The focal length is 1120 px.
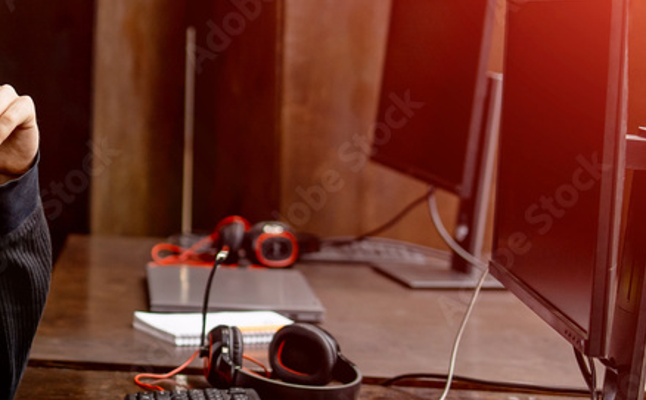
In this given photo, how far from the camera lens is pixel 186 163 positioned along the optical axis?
3929 millimetres

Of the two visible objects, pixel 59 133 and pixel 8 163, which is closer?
pixel 8 163

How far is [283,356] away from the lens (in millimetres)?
1536

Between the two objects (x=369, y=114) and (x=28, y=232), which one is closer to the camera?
(x=28, y=232)

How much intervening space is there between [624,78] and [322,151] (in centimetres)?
228

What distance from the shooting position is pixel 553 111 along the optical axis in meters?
1.34

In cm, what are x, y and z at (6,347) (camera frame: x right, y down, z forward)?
(-41, 19, 142)

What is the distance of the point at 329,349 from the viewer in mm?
1482

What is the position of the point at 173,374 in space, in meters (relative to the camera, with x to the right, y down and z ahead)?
(-0.21, 0.24, 1.56)

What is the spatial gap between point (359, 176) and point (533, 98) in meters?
1.96

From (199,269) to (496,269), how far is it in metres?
0.73

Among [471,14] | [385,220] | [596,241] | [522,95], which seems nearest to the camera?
[596,241]

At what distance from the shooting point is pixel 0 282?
4.93 feet

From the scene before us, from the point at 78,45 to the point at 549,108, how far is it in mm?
2792

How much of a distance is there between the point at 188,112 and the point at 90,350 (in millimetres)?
2310

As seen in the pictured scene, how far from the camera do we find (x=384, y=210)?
3391mm

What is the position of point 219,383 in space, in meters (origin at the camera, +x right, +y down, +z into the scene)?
(-0.14, 0.25, 1.50)

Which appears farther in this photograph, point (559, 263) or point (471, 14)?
point (471, 14)

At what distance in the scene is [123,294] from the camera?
205 centimetres

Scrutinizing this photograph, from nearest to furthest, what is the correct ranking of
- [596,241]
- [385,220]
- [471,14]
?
[596,241], [471,14], [385,220]

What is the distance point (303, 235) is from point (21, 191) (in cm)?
110

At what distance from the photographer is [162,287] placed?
2.01 meters

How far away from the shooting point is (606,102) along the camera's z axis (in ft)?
3.73
